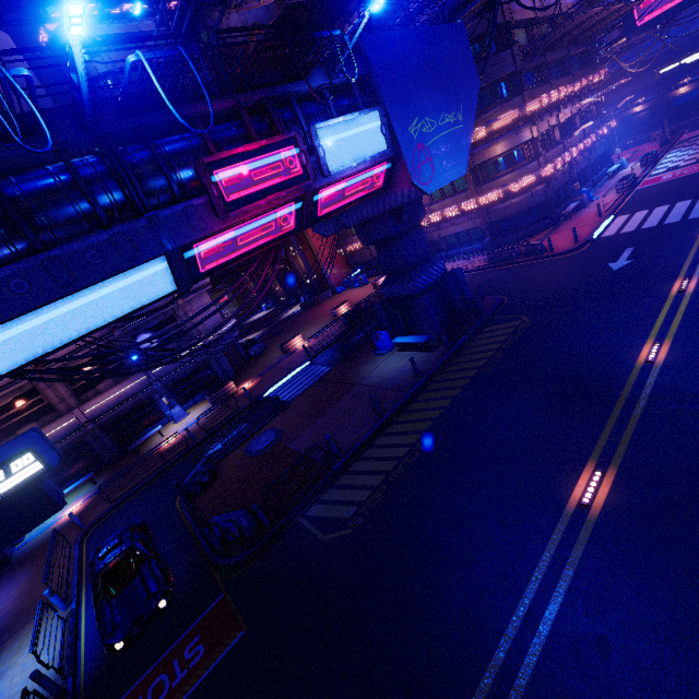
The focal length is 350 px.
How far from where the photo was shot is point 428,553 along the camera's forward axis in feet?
30.0

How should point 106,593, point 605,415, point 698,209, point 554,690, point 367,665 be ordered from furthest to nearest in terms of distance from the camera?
point 698,209
point 106,593
point 605,415
point 367,665
point 554,690

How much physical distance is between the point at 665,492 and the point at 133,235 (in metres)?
14.1

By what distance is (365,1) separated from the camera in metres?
13.2

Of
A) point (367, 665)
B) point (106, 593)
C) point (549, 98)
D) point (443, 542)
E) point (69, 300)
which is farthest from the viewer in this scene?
point (549, 98)

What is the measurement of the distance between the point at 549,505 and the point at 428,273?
13.6 meters

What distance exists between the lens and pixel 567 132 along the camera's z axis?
103ft

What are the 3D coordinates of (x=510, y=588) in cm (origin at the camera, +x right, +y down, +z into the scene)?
(351, 521, 762)

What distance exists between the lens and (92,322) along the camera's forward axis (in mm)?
9164

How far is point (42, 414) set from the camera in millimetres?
23766

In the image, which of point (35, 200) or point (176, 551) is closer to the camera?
point (35, 200)

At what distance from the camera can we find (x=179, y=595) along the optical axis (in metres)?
11.7

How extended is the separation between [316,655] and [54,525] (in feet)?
68.5

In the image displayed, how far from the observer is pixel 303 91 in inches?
466

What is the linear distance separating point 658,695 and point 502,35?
33.9m

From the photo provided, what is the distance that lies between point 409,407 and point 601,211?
24263mm

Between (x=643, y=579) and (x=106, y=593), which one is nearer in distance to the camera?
(x=643, y=579)

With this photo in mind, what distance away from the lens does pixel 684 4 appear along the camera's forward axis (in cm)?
3178

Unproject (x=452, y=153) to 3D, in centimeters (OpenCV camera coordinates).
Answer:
(476, -905, 1612)

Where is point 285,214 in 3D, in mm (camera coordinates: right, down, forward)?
(-2184, -4610, 11945)

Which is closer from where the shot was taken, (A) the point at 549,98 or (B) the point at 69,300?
(B) the point at 69,300

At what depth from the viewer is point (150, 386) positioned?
26.9 m

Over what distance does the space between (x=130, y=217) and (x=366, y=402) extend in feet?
39.0
